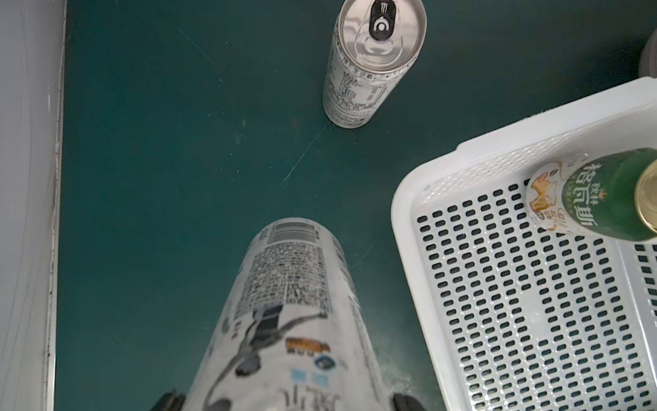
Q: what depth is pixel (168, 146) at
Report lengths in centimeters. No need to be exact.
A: Somewhere near 35cm.
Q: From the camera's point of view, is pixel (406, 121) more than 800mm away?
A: No
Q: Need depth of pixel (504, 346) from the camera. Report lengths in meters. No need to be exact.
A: Somewhere near 0.36m.
